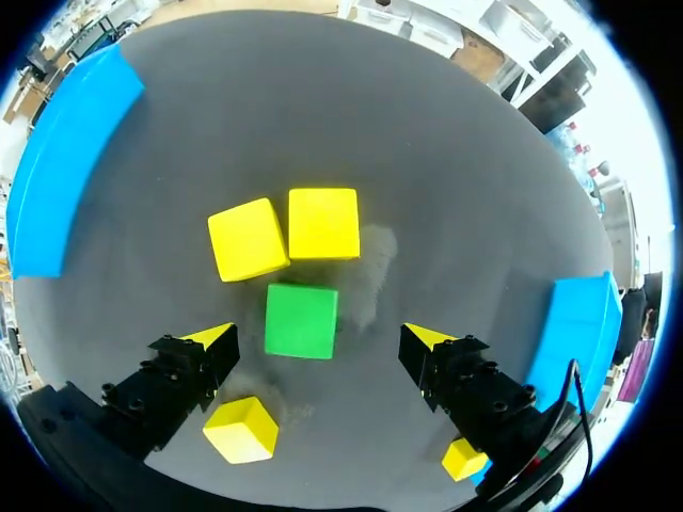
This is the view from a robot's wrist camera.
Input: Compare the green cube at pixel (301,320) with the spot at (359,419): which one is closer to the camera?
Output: The green cube at pixel (301,320).
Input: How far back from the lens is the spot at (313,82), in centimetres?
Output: I'd estimate 12.8 centimetres.
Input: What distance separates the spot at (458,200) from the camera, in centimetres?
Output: Close to 12.3 centimetres.
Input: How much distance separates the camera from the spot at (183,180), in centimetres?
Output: That's 11.6 centimetres.
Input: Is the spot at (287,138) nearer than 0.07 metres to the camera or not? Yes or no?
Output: no
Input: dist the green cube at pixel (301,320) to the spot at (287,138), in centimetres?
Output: Around 10.2 centimetres.
